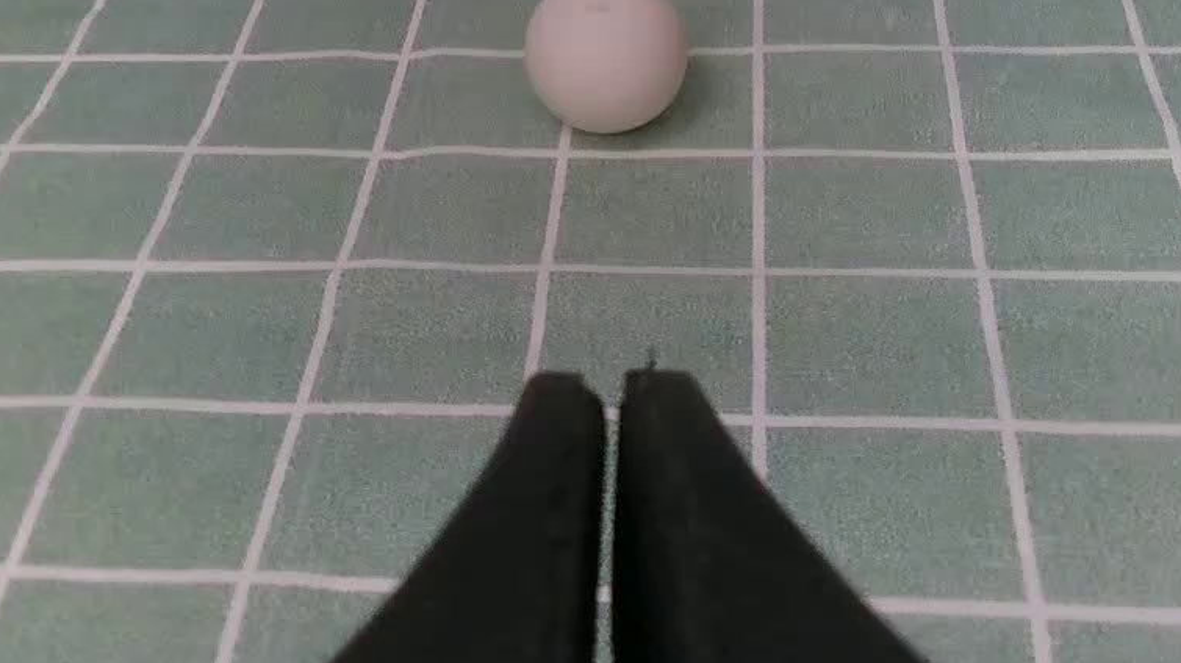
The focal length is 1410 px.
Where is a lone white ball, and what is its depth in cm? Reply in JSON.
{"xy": [604, 53], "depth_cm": 40.3}
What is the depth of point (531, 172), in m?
0.43
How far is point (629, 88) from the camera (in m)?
0.41
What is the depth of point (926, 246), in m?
0.39
